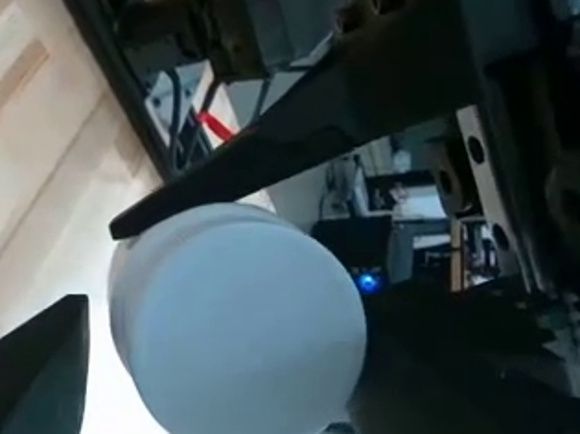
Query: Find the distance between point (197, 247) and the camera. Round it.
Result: ~9 centimeters.
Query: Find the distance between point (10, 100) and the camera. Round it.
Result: ~35 centimeters.
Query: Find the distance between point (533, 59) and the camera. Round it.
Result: ~12 centimeters.
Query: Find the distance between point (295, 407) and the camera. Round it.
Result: ~9 centimeters.
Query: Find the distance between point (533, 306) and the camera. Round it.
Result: ~14 centimeters.
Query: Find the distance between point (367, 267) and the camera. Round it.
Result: ~364 centimeters.
